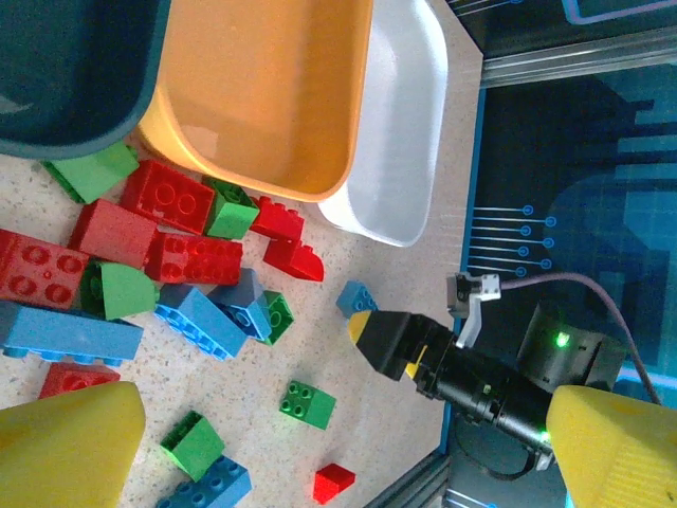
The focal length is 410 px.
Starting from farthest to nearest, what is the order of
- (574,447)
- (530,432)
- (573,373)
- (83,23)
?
(530,432) > (573,373) > (83,23) > (574,447)

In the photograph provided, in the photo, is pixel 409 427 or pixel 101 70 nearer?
pixel 101 70

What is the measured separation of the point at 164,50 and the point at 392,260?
386mm

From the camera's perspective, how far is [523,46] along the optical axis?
27.27 inches

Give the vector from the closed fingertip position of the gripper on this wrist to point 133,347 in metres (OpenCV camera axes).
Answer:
(-0.118, 0.020, 0.141)

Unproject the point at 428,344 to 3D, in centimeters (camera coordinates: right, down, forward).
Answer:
(8.2, 8.2, 37.1)

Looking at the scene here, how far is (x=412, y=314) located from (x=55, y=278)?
266 millimetres

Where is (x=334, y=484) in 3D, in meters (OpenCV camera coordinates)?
(-0.004, 0.240, 0.425)

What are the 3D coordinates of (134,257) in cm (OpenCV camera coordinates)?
(-12.2, 0.3, 24.6)

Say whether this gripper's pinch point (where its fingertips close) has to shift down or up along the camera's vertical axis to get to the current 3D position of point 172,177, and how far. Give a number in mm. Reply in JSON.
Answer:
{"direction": "up", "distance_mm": 81}

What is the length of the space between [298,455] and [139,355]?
0.720 feet

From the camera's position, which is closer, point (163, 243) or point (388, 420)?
point (163, 243)

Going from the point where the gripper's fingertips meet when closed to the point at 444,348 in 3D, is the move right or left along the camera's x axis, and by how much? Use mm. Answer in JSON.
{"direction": "right", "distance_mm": 93}

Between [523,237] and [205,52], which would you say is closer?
[205,52]

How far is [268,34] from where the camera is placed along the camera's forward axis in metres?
0.32

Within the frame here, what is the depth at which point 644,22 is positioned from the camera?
592 millimetres

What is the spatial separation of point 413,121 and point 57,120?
0.36 m

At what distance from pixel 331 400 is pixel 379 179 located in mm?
246

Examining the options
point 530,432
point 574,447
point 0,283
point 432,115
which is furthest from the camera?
point 432,115

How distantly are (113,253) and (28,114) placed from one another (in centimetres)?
8.0

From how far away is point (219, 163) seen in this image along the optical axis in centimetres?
29.8

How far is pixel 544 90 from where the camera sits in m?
0.72

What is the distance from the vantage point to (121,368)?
261 mm

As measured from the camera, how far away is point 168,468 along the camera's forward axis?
0.967ft

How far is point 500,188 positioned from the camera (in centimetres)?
75.6

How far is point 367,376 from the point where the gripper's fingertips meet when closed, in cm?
43.2

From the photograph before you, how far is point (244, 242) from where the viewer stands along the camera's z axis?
33.3 cm
